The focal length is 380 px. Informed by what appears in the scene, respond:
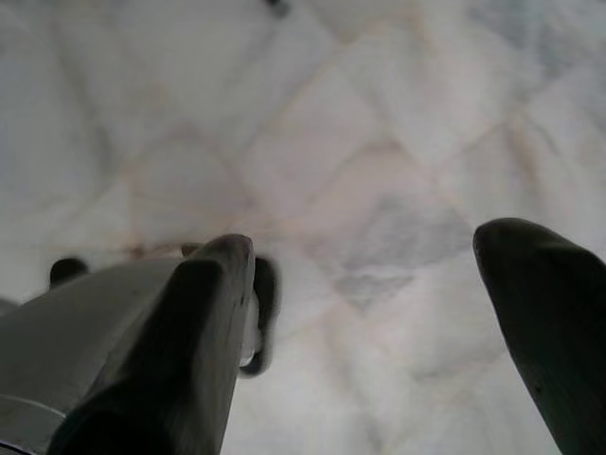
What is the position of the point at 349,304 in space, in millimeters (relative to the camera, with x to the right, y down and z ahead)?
(82, 139, 660)

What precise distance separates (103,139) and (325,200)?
39.6 cm

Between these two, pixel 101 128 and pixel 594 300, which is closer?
pixel 594 300

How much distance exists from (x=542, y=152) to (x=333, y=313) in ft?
1.537

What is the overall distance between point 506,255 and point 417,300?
0.610 m

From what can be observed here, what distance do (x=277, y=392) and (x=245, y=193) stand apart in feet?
1.134

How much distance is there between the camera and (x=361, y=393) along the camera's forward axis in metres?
0.660

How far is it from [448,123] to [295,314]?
0.425 m

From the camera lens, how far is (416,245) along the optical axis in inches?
26.11

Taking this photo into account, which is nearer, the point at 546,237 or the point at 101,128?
the point at 546,237

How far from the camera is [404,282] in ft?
2.172

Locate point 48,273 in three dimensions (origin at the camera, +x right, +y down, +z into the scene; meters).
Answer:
(-0.436, 0.085, 0.656)

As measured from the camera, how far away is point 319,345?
65.8 cm

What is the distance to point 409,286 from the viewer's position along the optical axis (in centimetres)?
66.2

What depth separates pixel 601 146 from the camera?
0.687m

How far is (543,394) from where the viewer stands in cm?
7.4

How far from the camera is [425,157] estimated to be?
2.179 feet

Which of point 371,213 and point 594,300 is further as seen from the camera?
point 371,213

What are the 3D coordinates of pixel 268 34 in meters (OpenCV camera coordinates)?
(-0.058, -0.326, 0.656)

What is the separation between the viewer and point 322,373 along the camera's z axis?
0.657 m
